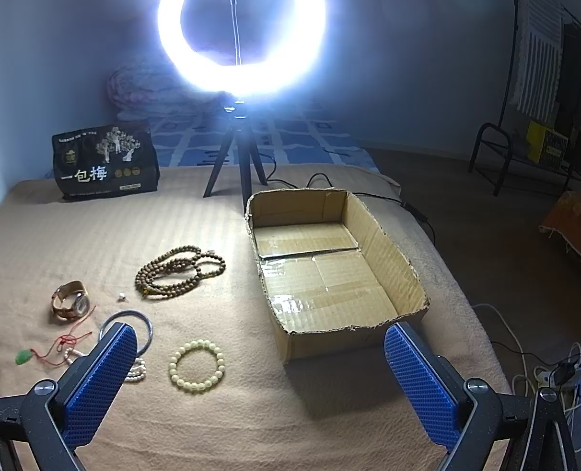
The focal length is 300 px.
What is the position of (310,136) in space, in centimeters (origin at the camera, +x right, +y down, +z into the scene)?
(7.1, -32.5, 92.8)

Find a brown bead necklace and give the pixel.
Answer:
(179, 270)

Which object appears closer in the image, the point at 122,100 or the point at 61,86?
the point at 61,86

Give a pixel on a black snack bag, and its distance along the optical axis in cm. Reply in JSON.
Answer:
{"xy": [107, 162], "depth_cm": 49.7}

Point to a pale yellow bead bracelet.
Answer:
[198,366]

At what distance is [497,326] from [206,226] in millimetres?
865

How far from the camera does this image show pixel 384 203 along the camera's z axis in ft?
1.89

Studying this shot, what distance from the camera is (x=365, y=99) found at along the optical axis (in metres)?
1.60

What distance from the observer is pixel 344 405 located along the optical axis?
0.816 feet

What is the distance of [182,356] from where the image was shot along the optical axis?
27.7 cm

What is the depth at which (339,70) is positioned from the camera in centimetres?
149.6

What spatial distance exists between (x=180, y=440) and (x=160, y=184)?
1.671ft

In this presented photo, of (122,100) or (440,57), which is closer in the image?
(122,100)

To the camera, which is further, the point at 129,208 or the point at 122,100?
the point at 122,100

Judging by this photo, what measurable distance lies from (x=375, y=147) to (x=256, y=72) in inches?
60.53

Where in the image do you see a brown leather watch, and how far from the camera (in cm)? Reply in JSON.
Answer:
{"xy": [71, 301], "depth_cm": 30.6}

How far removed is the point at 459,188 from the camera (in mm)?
1455

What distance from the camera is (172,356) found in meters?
0.27

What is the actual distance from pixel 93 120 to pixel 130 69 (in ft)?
0.85

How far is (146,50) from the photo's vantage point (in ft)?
3.11

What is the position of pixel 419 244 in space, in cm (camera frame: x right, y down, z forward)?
(22.3, 1.5, 47.4)

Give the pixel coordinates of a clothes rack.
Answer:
(555, 79)

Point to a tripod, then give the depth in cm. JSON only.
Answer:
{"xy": [241, 16], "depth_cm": 34.8}
